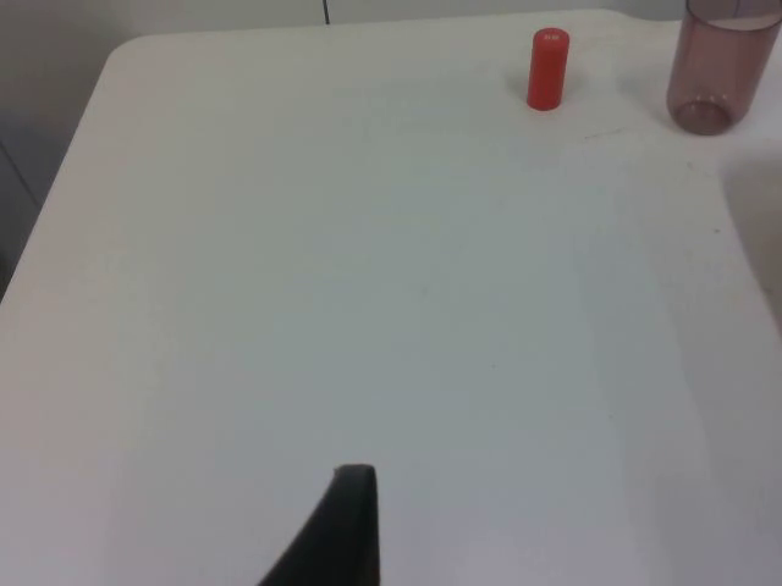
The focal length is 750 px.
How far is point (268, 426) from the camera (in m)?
0.45
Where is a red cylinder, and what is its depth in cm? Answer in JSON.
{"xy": [552, 42], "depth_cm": 59.5}
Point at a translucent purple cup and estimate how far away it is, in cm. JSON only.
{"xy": [728, 36], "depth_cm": 53.0}
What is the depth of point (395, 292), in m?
0.52
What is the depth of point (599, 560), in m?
0.39
